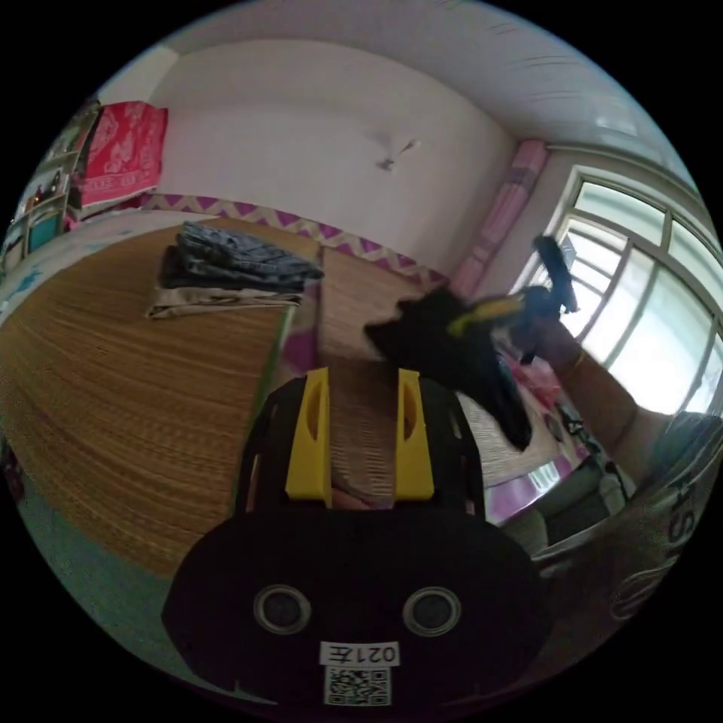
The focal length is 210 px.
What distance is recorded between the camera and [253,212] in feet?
5.27

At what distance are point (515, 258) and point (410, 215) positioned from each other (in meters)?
1.22

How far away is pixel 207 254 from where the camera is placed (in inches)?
14.97

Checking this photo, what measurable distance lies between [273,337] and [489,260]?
2.52m

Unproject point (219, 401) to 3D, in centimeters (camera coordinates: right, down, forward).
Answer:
(-23.1, 5.4, 29.1)

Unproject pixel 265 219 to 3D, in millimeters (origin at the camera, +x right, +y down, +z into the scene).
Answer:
(-990, -1486, 1690)

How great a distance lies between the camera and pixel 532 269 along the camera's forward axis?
1.60 m

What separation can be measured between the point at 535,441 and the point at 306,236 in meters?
2.44

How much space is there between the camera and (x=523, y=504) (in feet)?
1.34

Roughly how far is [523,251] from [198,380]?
8.703ft

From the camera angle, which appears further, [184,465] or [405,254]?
[405,254]

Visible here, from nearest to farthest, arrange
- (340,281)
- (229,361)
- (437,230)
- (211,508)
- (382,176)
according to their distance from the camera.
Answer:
(211,508)
(229,361)
(340,281)
(382,176)
(437,230)

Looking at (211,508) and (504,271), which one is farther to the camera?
(504,271)

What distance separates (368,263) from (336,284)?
1.22 meters

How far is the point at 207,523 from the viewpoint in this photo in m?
0.16

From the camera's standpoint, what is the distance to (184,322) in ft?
1.23

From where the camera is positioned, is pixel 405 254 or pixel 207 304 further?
pixel 405 254

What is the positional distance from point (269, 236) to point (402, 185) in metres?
1.44

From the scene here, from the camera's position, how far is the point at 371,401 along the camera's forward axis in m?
0.47

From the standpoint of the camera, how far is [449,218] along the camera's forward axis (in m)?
1.98

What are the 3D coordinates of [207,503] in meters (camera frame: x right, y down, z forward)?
(-0.185, 0.160, 0.178)

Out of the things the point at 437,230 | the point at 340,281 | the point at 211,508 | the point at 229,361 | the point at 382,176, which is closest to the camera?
the point at 211,508

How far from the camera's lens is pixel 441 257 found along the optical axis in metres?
2.31
